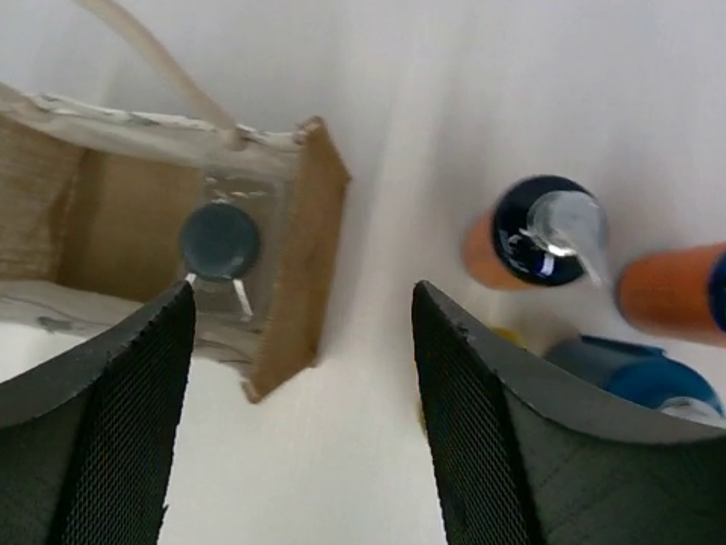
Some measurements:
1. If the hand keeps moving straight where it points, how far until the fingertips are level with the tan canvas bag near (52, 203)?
The tan canvas bag is 186 millimeters ahead.
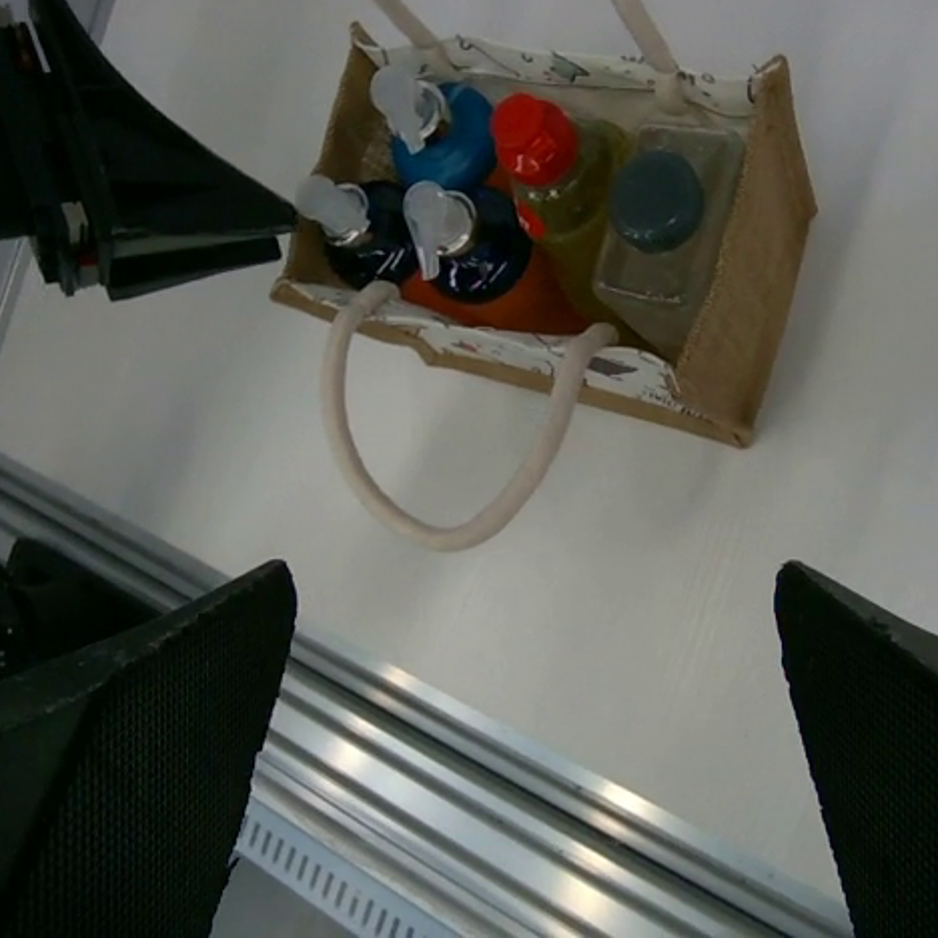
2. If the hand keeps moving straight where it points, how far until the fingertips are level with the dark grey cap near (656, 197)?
The dark grey cap near (656, 197) is 178 millimeters ahead.
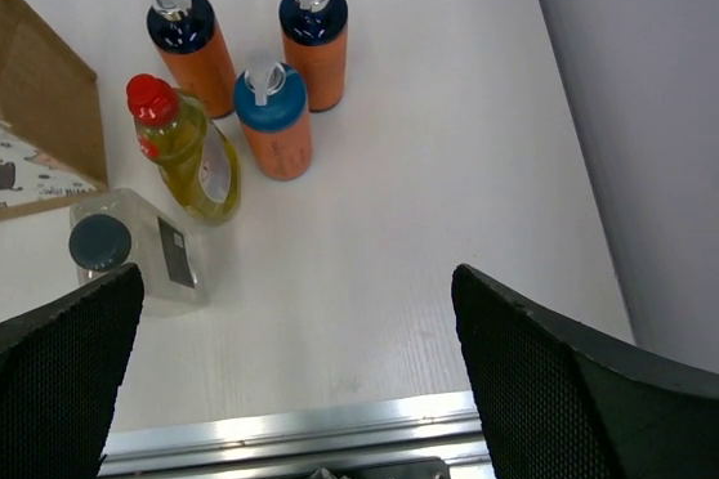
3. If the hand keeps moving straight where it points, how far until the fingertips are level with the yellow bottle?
The yellow bottle is 177 millimeters ahead.
